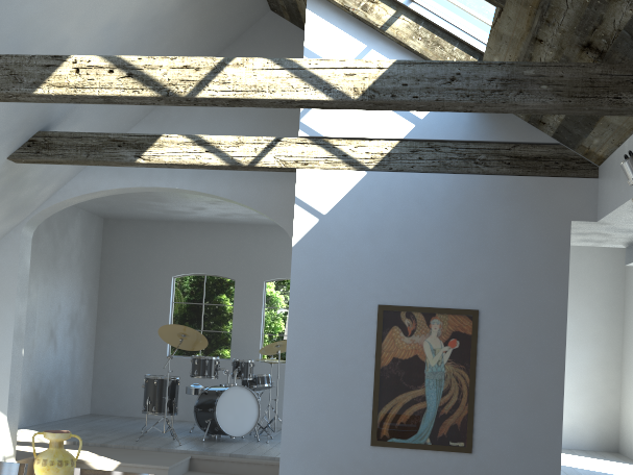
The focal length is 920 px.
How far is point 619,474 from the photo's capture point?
10294mm

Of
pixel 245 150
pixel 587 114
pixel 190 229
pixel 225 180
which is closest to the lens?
pixel 587 114

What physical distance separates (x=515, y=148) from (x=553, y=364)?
5.28 feet

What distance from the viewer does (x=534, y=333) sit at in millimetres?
6762

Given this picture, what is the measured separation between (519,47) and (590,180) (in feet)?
5.24

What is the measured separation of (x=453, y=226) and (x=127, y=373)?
795 cm

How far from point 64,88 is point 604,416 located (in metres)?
9.87

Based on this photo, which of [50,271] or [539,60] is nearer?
[539,60]

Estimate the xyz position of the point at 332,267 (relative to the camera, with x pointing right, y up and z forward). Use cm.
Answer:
(12, -23, 697)

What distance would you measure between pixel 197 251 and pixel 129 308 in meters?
1.33

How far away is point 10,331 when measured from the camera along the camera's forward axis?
27.8 ft

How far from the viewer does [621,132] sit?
5.95 metres

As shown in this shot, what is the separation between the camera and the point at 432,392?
6.78 m

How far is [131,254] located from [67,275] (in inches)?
57.5

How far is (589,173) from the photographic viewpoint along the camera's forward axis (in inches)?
271

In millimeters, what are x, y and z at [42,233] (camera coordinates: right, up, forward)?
(-3473, 47, 11600)

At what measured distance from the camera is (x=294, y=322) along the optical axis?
22.8 ft

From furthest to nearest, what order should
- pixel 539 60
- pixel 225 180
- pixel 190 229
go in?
1. pixel 190 229
2. pixel 225 180
3. pixel 539 60

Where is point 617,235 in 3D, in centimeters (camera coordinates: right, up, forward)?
(241, 1, 751)

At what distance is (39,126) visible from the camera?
730 centimetres

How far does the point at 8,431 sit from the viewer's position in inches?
332

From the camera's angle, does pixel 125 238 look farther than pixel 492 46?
Yes

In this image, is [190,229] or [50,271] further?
[190,229]
